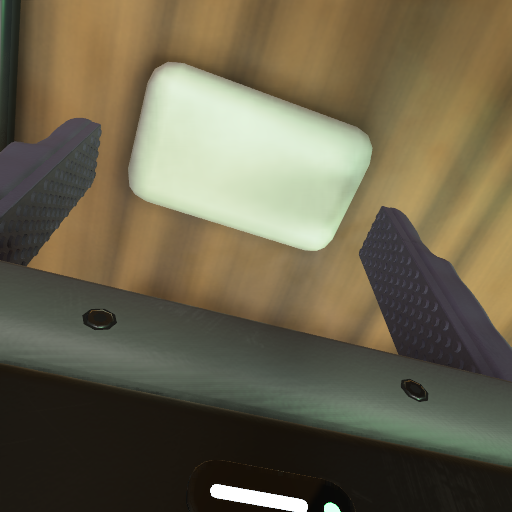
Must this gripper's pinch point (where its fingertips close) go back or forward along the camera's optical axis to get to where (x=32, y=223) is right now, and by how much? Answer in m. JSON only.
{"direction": "back", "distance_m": 0.063}

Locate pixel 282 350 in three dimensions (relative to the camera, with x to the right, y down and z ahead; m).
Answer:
(0.004, 0.015, 0.074)

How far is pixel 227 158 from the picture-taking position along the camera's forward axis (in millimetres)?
203

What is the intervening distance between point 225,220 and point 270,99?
5.8cm

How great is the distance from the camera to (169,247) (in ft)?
0.831

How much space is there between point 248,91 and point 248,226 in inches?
2.38

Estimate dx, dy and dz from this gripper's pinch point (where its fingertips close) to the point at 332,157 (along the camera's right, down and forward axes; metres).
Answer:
(0.040, -0.018, 0.019)

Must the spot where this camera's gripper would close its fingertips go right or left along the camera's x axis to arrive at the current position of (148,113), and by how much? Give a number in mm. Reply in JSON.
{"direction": "left", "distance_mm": 39}

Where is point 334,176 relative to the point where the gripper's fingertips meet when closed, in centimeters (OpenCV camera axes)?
(4.1, -1.1, 2.3)

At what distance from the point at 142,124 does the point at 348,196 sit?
0.318 ft

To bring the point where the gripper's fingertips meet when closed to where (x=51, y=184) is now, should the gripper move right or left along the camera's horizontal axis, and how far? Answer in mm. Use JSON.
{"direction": "left", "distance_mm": 50}

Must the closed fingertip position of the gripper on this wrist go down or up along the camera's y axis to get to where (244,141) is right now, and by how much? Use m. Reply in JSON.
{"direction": "up", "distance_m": 0.024}

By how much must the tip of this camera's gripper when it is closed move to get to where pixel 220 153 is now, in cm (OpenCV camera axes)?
(-0.9, -2.0, 1.8)

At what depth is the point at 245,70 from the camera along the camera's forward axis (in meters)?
0.208

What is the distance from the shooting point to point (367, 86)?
0.212m

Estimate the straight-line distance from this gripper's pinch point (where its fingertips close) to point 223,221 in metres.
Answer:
0.039

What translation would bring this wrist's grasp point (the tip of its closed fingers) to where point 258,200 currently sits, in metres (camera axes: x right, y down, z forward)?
(0.008, -0.001, 0.029)

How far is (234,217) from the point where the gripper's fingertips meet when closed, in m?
0.035

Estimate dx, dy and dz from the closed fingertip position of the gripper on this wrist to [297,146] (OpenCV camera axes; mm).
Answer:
(24, -23, 16)

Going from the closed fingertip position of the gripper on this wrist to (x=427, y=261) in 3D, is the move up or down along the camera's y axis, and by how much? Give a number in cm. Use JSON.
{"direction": "down", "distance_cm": 2.6}
